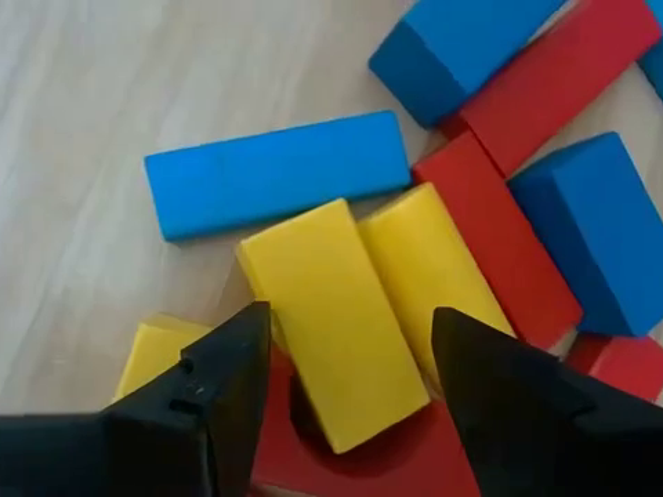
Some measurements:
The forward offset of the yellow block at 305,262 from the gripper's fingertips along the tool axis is 0.9 centimeters.
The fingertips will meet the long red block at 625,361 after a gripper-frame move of 9.6 centimeters to the right, 3.1 centimeters down and 3.4 centimeters forward.
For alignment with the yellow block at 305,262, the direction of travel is left.
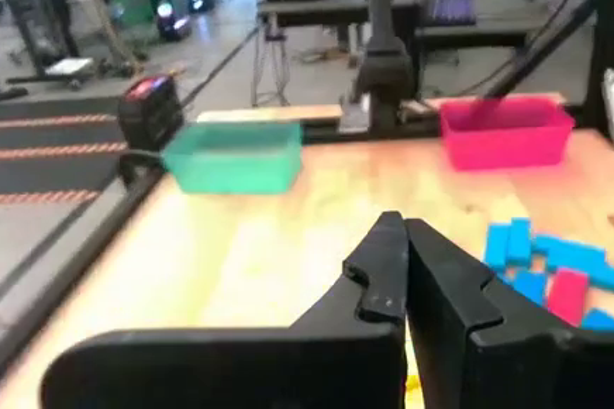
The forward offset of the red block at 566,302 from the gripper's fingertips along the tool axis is 26.5 centimeters.
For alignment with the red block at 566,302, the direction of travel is right.
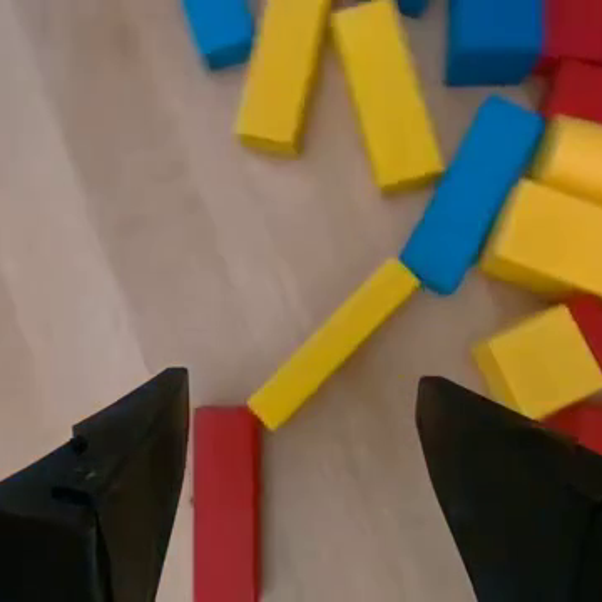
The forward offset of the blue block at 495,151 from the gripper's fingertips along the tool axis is 11.7 centimeters.
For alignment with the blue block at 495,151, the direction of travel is right.
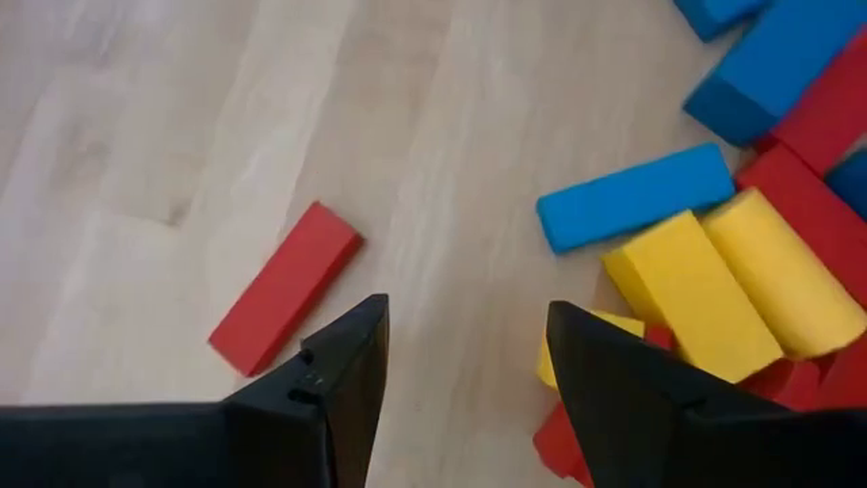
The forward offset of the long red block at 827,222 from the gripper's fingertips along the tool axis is 6.6 centimeters.
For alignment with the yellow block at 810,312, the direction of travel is right.
